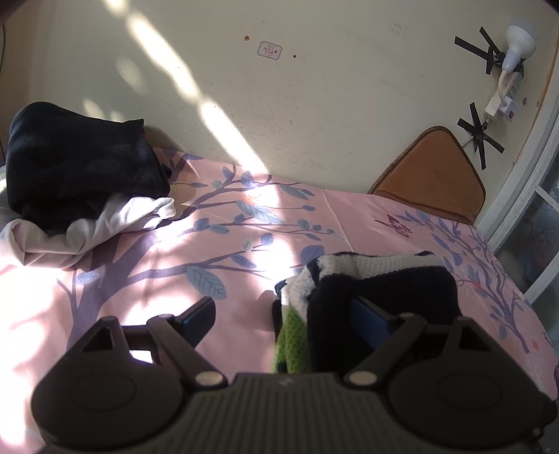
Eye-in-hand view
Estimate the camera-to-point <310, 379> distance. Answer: 6.2 centimetres
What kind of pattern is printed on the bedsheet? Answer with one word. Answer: Floral
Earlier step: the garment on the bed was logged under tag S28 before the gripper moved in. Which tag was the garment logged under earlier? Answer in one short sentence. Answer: The garment was logged under tag S28.
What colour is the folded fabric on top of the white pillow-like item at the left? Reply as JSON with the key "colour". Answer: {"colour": "black"}
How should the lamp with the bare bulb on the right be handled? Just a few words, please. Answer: Gently, avoiding the bulb
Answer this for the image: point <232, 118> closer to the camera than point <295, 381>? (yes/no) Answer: No
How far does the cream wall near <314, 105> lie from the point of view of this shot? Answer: 39.1 centimetres
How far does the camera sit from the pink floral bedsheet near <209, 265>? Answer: 24.8 centimetres
